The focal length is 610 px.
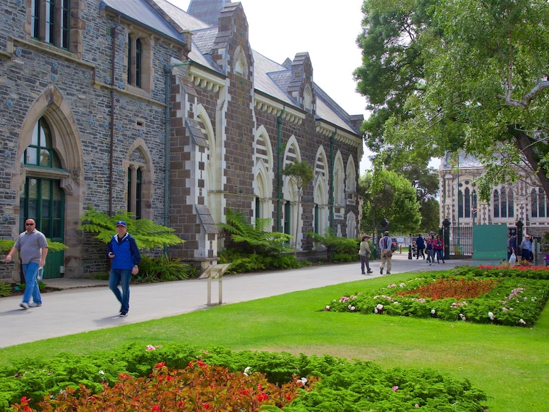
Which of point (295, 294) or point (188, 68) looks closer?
point (295, 294)

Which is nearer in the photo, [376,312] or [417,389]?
[417,389]

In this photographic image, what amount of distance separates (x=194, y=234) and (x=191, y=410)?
55.0ft

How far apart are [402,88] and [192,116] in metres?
18.8

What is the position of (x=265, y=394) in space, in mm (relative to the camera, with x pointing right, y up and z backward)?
(-77, -1538, -4982)

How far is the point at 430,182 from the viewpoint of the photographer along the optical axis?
3124 inches

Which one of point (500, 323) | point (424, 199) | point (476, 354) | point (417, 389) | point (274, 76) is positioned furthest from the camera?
point (424, 199)

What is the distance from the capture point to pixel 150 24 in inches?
808

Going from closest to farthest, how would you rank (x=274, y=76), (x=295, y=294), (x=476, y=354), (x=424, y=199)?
(x=476, y=354) < (x=295, y=294) < (x=274, y=76) < (x=424, y=199)

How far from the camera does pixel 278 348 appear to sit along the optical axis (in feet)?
25.9

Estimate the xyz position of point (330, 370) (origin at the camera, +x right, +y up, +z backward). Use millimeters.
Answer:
(540, -1589, -5929)

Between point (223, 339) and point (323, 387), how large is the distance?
11.1 feet

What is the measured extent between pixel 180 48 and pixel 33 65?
7.22m

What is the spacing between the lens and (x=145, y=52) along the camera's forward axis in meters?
20.4

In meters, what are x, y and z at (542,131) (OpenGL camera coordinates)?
(8.32, 2.33, -19.39)

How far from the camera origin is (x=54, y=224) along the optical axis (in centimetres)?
1716

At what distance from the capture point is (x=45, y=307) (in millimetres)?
11794

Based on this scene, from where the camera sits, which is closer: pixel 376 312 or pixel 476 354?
pixel 476 354

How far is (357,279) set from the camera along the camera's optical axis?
20898mm

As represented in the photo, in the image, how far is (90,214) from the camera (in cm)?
1751

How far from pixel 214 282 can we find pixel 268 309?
7269mm

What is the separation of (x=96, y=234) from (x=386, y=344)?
11.7 m

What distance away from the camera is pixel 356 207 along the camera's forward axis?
42014 mm
